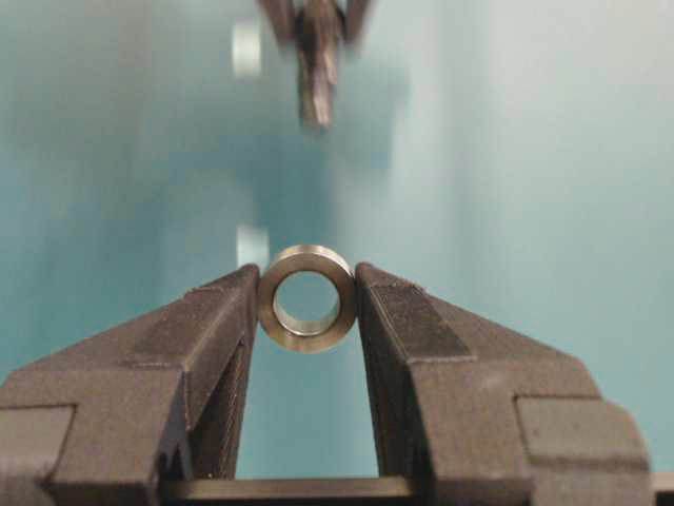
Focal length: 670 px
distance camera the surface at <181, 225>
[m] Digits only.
0.249
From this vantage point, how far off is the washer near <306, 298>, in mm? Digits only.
242
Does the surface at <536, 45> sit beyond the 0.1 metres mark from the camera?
yes
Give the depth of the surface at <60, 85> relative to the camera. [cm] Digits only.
26.9
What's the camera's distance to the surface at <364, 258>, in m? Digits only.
0.248
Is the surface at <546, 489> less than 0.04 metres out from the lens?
no
